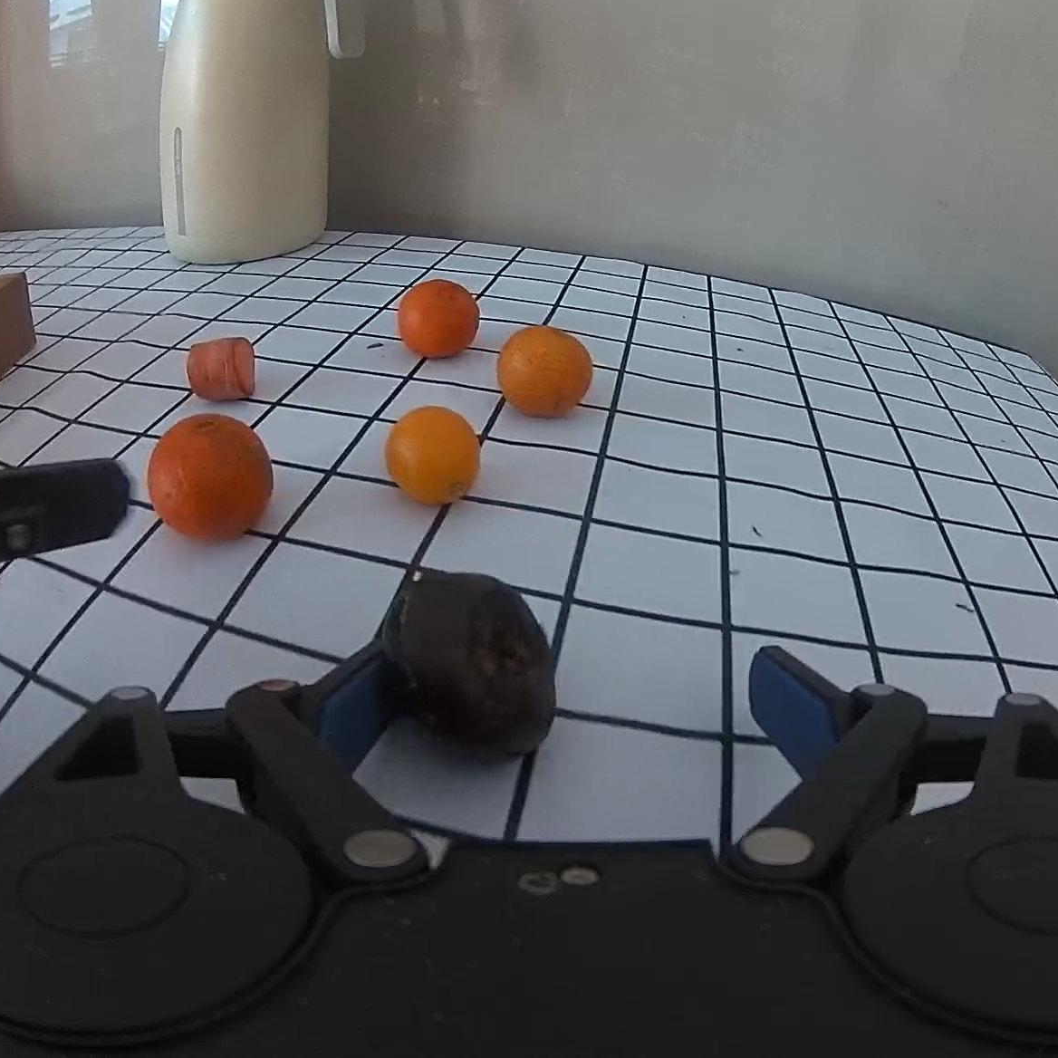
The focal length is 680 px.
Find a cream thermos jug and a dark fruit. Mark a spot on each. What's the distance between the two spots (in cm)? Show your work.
Cream thermos jug: pixel (267, 1), depth ~ 33.2 cm
Dark fruit: pixel (468, 642), depth ~ 12.3 cm
Difference across the image ~ 41.1 cm
Depth difference = 33.2 - 12.3 = 20.9 cm
Total distance = sqrt(difference across the image**2 + depth difference**2) = sqrt(41.1**2 + 20.9**2) = 46.1 cm
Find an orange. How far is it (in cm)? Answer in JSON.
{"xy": [212, 479], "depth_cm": 18.4}
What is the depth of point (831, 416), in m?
0.320
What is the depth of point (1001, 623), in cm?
20.6
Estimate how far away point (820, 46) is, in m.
0.407
